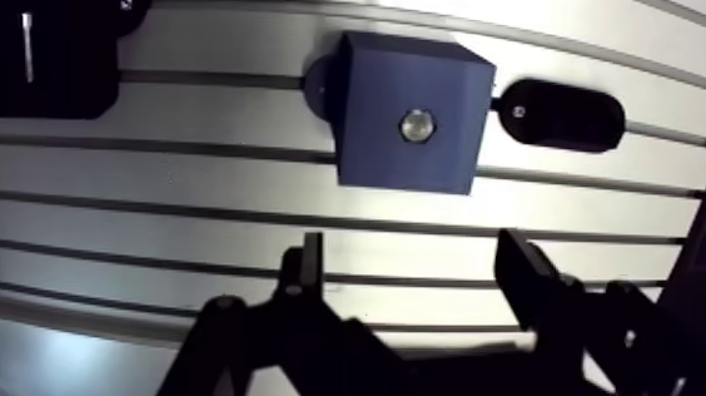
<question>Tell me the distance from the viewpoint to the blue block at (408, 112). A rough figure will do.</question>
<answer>0.24 m</answer>
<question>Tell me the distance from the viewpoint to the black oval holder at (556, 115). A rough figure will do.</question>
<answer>0.30 m</answer>
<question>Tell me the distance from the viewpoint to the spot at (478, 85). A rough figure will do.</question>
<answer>0.23 m</answer>
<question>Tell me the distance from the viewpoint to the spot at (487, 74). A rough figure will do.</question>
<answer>0.23 m</answer>
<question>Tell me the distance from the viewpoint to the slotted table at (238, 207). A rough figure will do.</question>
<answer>0.34 m</answer>
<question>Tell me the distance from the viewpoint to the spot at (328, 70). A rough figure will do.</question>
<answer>0.29 m</answer>
